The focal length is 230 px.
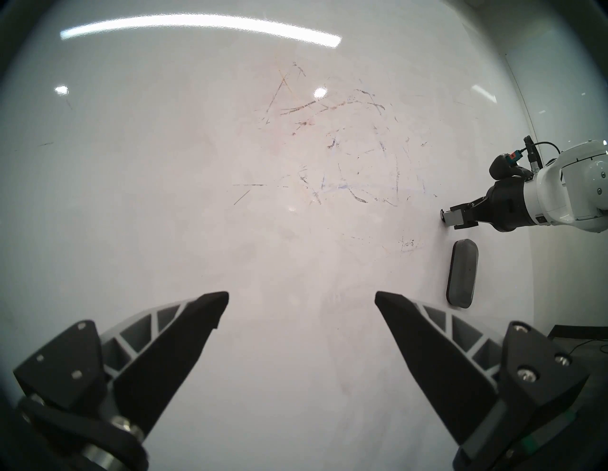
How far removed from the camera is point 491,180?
494mm

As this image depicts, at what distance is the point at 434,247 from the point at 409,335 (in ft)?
1.158

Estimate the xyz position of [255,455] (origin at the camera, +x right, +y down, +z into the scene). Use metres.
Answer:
(-0.056, 0.267, 0.232)

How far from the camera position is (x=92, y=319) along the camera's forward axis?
194 millimetres

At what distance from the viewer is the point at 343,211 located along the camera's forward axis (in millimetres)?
321

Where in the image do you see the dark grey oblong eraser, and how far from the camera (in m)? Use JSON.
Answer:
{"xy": [462, 273], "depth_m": 0.383}

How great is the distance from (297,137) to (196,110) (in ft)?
0.430

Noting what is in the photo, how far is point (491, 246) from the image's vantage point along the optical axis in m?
0.460

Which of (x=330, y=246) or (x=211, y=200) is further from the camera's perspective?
(x=330, y=246)

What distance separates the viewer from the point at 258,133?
0.934 ft

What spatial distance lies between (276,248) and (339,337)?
0.144 metres

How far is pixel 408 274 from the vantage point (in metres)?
0.356

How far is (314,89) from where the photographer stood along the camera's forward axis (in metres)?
0.325

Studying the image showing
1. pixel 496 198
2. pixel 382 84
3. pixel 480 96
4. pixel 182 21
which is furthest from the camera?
pixel 480 96

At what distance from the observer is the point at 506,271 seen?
18.93 inches

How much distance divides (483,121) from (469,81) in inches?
4.70

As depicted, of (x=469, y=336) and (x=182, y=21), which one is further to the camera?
(x=182, y=21)

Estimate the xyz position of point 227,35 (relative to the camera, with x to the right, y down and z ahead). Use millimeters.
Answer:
(-105, -278, 280)
